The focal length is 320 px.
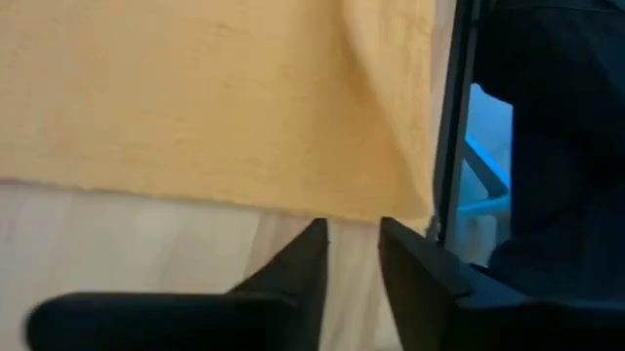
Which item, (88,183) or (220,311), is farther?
(88,183)

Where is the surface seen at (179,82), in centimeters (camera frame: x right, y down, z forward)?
(-7.4, -5.3, 17.2)

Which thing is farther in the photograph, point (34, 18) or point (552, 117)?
point (552, 117)

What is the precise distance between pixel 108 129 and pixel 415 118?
0.580 ft

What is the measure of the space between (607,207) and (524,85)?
0.716 ft

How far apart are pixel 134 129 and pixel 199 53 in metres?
0.06

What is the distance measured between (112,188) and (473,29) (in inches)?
10.11

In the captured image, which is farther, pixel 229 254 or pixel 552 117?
pixel 552 117

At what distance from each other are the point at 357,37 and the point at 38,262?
21.1cm

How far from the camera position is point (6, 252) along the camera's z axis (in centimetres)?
13.9

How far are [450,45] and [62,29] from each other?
0.774 feet

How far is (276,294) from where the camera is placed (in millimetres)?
58

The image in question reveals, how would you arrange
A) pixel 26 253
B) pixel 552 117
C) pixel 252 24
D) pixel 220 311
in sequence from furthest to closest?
pixel 552 117 > pixel 252 24 > pixel 26 253 > pixel 220 311

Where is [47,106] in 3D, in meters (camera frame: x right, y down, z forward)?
(-0.132, -0.035, 0.154)

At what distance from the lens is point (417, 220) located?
193 mm

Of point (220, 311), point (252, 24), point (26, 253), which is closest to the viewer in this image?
point (220, 311)

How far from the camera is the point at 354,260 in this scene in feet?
0.59

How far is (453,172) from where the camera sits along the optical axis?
0.671 feet

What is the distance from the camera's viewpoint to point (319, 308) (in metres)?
0.08

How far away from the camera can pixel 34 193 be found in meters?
0.15

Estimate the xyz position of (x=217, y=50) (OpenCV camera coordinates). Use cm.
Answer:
(-5.6, -7.4, 18.0)

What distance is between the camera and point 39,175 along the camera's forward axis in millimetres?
148

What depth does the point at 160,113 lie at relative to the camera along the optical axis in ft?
0.55
